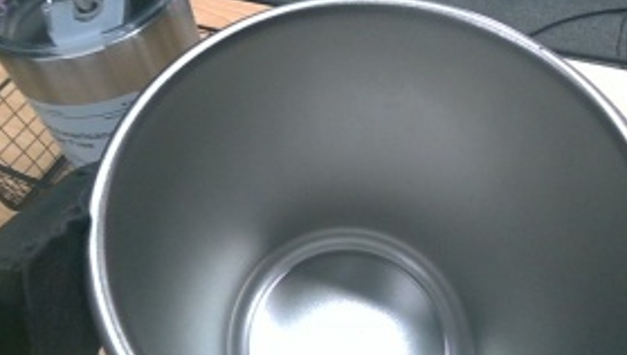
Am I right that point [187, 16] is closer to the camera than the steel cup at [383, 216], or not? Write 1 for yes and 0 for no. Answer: 0
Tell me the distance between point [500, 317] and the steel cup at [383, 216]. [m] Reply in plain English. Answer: Just about 0.032 m.
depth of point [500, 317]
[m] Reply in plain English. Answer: That's 0.095 m.
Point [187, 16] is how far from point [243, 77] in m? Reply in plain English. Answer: My estimate is 0.152 m.
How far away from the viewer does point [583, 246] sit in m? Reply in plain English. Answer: I'd estimate 0.081 m.
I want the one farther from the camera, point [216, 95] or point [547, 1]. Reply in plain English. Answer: Point [547, 1] is farther.
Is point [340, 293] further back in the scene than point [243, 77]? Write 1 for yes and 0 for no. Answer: 1
